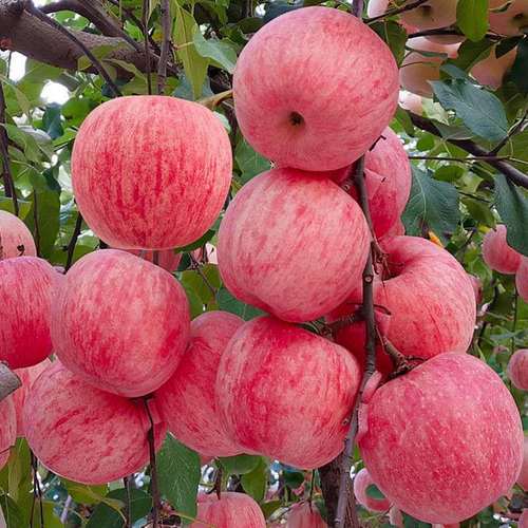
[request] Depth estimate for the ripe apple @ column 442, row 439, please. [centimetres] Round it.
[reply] 55
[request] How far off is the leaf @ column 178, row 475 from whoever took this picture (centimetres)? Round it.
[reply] 82
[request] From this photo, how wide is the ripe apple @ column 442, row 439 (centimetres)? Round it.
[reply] 8
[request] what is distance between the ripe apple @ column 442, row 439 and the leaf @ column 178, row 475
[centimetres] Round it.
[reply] 31
